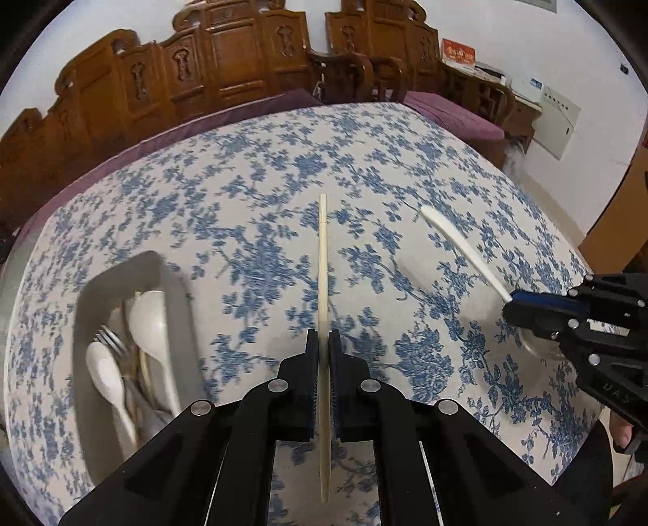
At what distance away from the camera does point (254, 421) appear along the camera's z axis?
6.3 centimetres

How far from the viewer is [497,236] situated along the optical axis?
27.3 centimetres

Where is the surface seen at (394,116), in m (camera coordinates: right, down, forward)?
(0.171, -0.386, 0.498)

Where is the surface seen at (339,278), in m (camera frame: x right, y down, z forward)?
(0.015, 0.003, 0.237)

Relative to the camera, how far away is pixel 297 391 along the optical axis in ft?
0.265

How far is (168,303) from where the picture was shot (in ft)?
0.556

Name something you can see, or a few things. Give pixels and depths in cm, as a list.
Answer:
- floral tablecloth (259, 194): 31.3 cm

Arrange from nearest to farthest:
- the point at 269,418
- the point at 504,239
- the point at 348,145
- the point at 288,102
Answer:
the point at 269,418 < the point at 504,239 < the point at 348,145 < the point at 288,102

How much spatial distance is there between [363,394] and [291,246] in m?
0.203

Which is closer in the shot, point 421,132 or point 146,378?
point 146,378

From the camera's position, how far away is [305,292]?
0.229 metres

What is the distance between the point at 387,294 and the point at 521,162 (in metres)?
1.785

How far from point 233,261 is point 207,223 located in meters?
0.079

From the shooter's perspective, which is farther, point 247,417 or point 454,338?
point 454,338

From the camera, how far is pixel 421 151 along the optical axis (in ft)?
1.282

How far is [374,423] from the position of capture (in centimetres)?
6.8

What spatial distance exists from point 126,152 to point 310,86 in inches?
35.57

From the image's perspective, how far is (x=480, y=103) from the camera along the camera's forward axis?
875 millimetres
